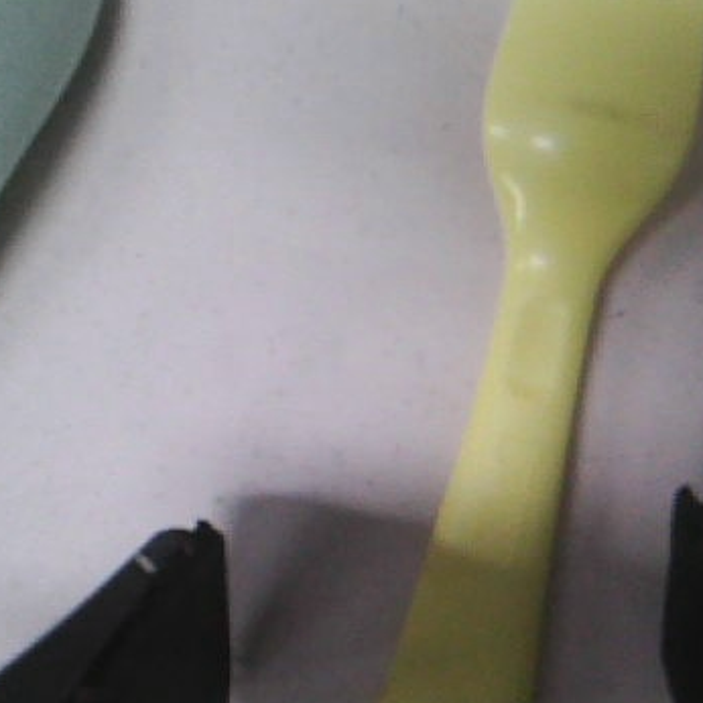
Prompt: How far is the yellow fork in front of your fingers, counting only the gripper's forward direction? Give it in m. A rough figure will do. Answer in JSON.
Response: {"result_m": 0.03}

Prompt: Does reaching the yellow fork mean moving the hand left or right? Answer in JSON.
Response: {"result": "right"}

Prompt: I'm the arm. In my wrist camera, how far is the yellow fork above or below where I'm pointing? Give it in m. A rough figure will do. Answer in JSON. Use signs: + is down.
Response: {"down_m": -0.06}

